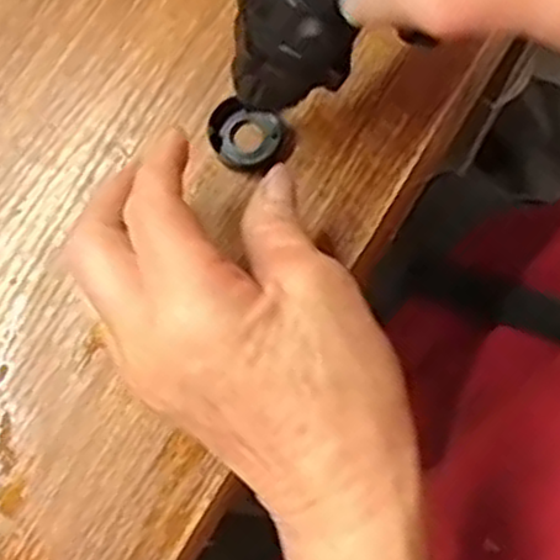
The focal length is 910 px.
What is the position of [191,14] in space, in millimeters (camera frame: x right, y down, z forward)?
(-38, -114, 392)

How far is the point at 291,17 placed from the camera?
0.931 feet

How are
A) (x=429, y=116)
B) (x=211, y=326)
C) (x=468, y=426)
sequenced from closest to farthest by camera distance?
(x=211, y=326) → (x=429, y=116) → (x=468, y=426)

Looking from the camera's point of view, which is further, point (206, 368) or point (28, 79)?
point (28, 79)

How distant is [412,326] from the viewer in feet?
1.81

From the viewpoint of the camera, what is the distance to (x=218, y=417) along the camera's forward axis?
288 millimetres

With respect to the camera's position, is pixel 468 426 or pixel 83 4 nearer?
pixel 83 4

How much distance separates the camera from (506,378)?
19.08 inches

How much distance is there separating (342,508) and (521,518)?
15.3cm

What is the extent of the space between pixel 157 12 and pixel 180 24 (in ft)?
0.04

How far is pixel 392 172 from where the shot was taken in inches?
14.82

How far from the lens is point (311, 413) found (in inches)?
11.00

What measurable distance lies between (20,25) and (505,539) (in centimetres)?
31.0

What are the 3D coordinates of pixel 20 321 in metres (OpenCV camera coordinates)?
(-0.105, 0.017, 0.376)

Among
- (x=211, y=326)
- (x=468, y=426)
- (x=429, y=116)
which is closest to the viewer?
(x=211, y=326)

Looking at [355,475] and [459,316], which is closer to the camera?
[355,475]

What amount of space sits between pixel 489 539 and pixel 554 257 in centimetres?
17.7

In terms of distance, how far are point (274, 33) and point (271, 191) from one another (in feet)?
0.19

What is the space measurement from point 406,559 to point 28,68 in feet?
0.84

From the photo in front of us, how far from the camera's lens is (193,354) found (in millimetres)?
276

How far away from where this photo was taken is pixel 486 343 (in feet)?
1.66

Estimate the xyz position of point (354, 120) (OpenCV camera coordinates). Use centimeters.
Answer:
(3.1, -6.7, 38.0)

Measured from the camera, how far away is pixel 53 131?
1.273 ft
